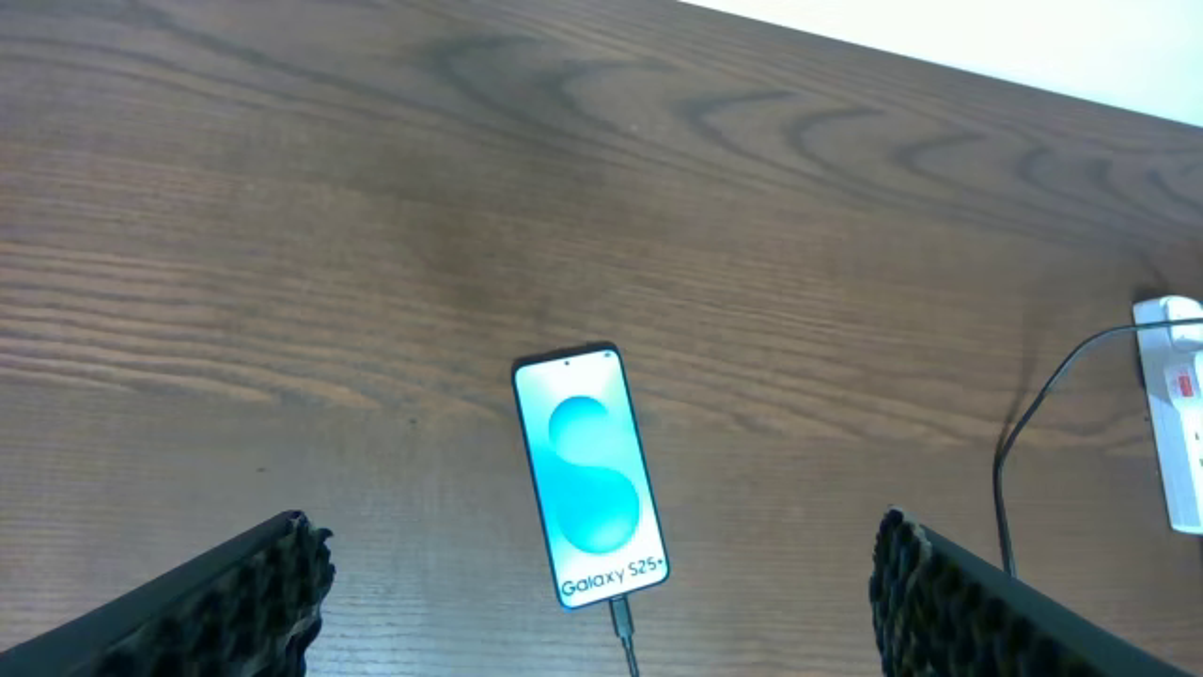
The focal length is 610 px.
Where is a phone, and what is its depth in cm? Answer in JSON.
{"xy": [594, 499], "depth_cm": 39.4}
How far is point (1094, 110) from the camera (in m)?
0.61
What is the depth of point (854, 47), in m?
0.54
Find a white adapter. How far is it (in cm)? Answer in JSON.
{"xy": [1171, 346], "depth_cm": 52.7}
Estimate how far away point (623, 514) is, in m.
0.40
